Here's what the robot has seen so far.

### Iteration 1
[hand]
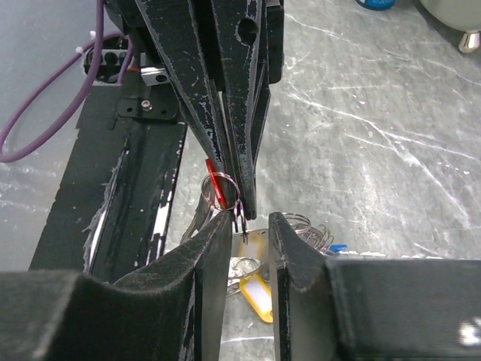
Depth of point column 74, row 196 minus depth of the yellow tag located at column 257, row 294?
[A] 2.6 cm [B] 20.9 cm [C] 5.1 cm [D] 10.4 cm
[C] 5.1 cm
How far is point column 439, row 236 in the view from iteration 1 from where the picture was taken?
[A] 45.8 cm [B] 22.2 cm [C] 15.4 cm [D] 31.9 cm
[D] 31.9 cm
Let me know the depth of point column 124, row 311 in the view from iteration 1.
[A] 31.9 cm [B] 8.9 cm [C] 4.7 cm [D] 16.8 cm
[C] 4.7 cm

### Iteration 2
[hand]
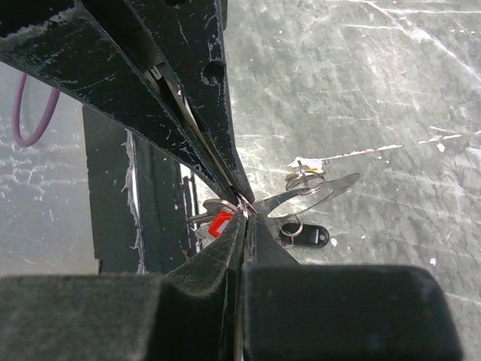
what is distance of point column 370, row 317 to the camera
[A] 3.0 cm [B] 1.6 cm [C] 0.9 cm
[A] 3.0 cm
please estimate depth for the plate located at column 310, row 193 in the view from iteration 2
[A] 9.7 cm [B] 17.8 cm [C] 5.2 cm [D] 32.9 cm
[D] 32.9 cm

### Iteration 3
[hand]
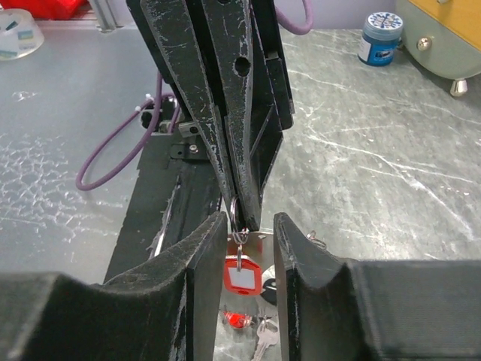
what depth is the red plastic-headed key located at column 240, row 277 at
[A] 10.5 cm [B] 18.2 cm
[B] 18.2 cm
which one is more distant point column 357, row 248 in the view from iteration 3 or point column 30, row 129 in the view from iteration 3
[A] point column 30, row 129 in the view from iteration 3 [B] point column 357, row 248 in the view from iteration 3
[A] point column 30, row 129 in the view from iteration 3
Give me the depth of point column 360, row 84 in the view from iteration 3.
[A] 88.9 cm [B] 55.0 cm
[B] 55.0 cm
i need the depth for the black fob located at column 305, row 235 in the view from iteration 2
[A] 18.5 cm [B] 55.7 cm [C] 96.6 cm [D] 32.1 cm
[D] 32.1 cm
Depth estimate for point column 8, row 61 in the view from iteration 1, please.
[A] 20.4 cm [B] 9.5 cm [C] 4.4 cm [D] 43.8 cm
[D] 43.8 cm
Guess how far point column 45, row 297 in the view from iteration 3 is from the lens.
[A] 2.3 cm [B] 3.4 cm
[B] 3.4 cm
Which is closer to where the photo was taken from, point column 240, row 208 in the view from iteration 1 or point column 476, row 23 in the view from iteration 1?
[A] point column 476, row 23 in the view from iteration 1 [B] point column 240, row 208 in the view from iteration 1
[B] point column 240, row 208 in the view from iteration 1
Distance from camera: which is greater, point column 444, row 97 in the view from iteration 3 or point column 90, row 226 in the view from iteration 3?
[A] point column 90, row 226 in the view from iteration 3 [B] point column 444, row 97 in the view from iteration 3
[B] point column 444, row 97 in the view from iteration 3
